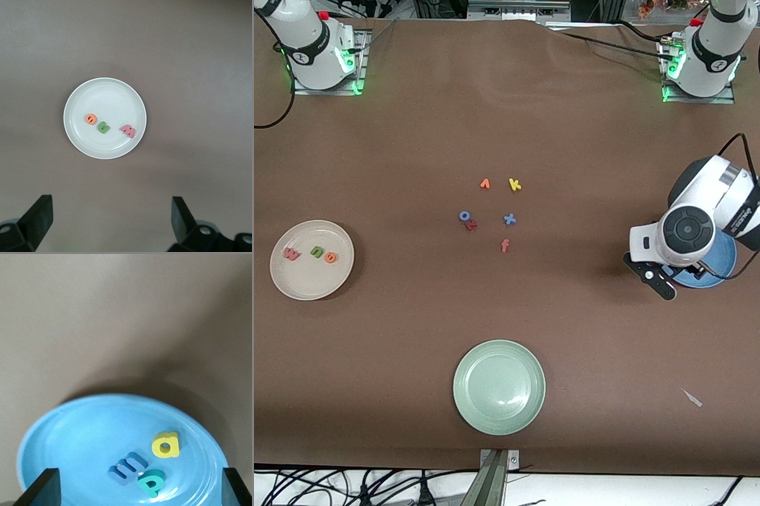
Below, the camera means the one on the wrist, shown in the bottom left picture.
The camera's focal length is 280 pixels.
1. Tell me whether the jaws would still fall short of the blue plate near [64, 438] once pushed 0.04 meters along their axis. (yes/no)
yes
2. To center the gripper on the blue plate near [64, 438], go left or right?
left
